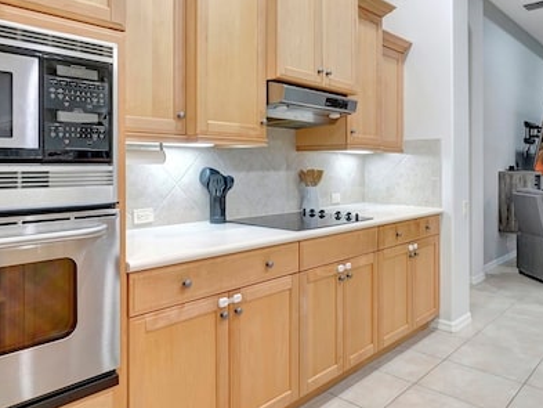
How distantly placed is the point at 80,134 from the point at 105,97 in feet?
0.50

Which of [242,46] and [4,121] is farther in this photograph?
[242,46]

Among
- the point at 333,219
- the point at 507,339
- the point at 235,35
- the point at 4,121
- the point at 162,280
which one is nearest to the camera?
the point at 4,121

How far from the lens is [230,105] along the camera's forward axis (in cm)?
223

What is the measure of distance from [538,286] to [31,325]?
515 cm

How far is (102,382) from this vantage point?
145 centimetres

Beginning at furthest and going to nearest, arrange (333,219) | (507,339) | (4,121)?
(507,339) → (333,219) → (4,121)

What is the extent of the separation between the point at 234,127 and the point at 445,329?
2482mm

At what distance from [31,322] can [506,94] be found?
21.3ft

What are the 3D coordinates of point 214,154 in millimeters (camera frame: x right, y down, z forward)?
(-342, -295, 2652)

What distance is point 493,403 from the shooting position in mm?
2558

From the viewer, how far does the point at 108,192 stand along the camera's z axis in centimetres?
144

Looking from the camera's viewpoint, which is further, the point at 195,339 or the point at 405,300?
the point at 405,300

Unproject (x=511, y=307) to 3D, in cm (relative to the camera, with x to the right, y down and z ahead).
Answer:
(219, 95, 429)

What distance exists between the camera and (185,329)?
5.66 ft

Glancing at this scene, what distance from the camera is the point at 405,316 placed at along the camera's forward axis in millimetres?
3163

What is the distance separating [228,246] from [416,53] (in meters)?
2.65

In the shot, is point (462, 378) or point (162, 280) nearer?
point (162, 280)

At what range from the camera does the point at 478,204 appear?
527 centimetres

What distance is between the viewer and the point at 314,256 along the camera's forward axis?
233cm

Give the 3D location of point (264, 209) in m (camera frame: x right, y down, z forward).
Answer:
(-0.05, 0.04, 3.00)

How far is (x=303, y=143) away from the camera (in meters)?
3.24

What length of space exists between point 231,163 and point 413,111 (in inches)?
69.6
